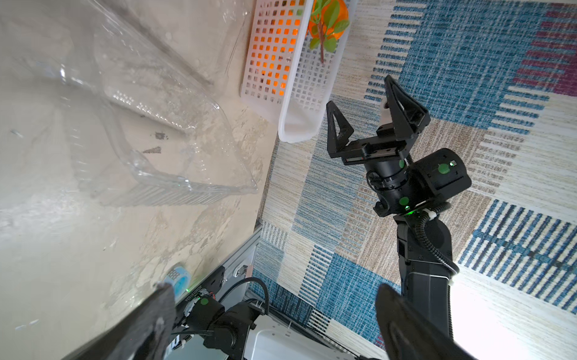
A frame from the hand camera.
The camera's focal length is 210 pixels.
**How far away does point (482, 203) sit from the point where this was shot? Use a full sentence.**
Point (482, 203) has a depth from the camera of 46.6 cm.

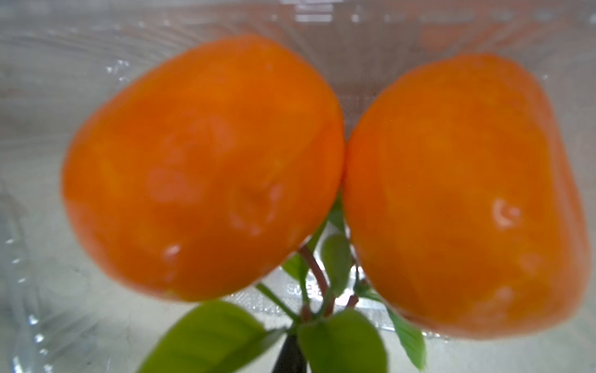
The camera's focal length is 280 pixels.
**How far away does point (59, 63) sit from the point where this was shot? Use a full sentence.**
Point (59, 63) has a depth from the camera of 13.3 cm.

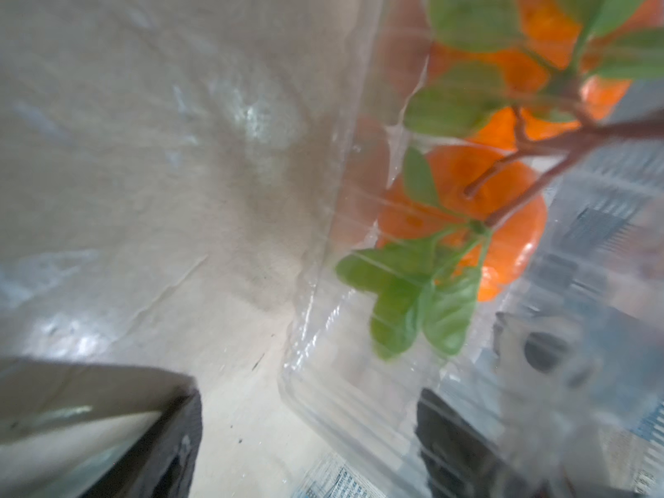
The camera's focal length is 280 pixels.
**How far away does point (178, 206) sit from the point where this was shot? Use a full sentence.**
Point (178, 206) has a depth from the camera of 6.1 cm.

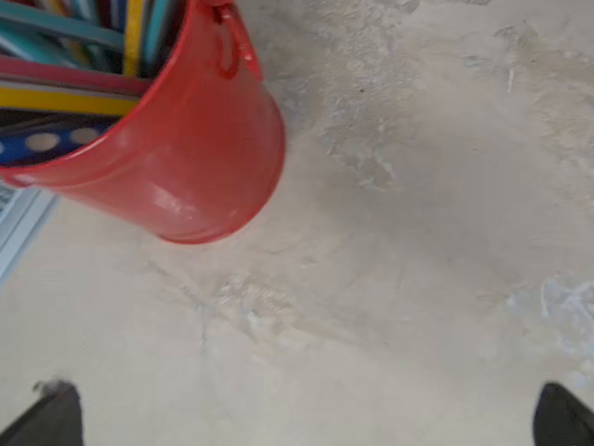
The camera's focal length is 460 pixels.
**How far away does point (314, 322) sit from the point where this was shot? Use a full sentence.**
Point (314, 322) has a depth from the camera of 21.4 cm.

